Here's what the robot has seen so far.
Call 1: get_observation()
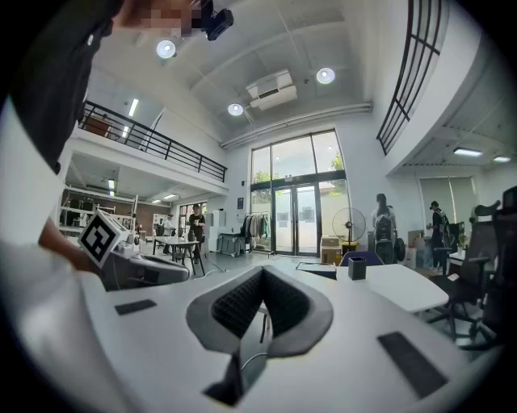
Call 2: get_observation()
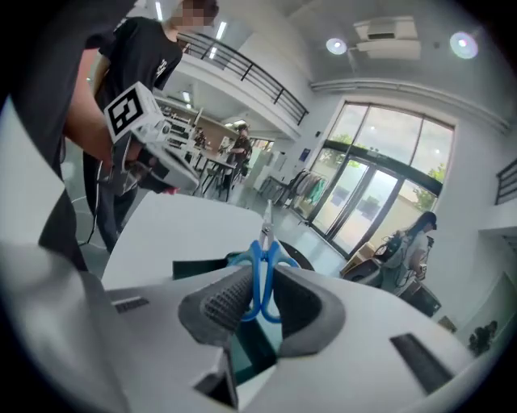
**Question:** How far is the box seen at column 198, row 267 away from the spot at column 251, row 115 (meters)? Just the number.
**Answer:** 5.23

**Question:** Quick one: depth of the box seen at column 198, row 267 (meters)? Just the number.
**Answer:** 0.24

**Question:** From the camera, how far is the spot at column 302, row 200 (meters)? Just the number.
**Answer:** 4.21

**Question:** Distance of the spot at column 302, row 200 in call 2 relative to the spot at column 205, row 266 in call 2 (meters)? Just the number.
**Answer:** 4.28

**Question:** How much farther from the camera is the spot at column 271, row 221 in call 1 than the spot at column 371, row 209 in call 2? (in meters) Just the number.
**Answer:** 2.05

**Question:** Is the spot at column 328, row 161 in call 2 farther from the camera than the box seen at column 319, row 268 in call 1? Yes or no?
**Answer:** yes

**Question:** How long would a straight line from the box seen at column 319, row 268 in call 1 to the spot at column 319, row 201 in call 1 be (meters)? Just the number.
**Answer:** 3.56

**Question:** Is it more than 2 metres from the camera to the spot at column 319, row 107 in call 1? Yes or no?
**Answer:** yes

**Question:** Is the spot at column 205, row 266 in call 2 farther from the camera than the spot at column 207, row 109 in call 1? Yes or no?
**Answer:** no

